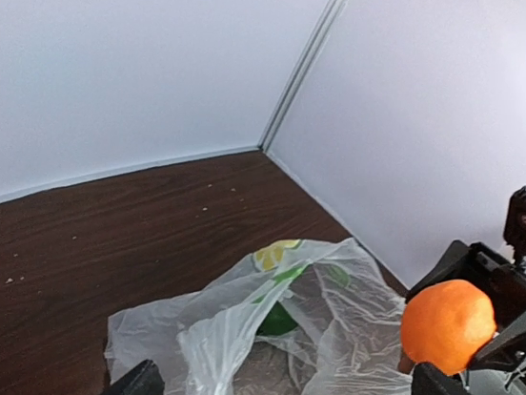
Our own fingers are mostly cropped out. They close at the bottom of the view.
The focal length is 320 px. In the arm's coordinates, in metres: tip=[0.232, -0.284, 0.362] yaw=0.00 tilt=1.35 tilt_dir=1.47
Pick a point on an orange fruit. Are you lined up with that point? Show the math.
Orange fruit: pixel (450, 319)
Where the gripper would land if it went straight down: below the image
Gap right in the image ≈ 0.129 m
Gap up in the image ≈ 0.065 m
Image right, in the arm's axes = (cos(yaw), sin(yaw)) = (cos(0.00), sin(0.00)) = (1.000, 0.000)
Image up, in the arm's axes = (-sin(yaw), cos(yaw)) = (0.000, 1.000)
Move = gap right × image right + gap up × image up = 0.129 × (1.000, 0.000) + 0.065 × (0.000, 1.000) = (0.129, 0.065) m
New position = tip + move = (0.232, -0.284) + (0.129, 0.065) = (0.361, -0.219) m
Distance to move = √(0.129² + 0.065²) = 0.144 m
Lined up (within 0.02 m)? 0.144 ≥ 0.02, so no
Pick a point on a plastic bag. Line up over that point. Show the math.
Plastic bag: pixel (325, 378)
Where the gripper would land if it went straight down: below the image
Gap right in the image ≈ 0.176 m
Gap up in the image ≈ 0.134 m
Image right, in the arm's axes = (cos(yaw), sin(yaw)) = (cos(0.00), sin(0.00)) = (1.000, 0.000)
Image up, in the arm's axes = (-sin(yaw), cos(yaw)) = (0.000, 1.000)
Move = gap right × image right + gap up × image up = 0.176 × (1.000, 0.000) + 0.134 × (0.000, 1.000) = (0.176, 0.134) m
New position = tip + move = (0.232, -0.284) + (0.176, 0.134) = (0.408, -0.150) m
Distance to move = √(0.176² + 0.134²) = 0.221 m
Lined up before moving (within 0.02 m)? 0.221 ≥ 0.02, so no
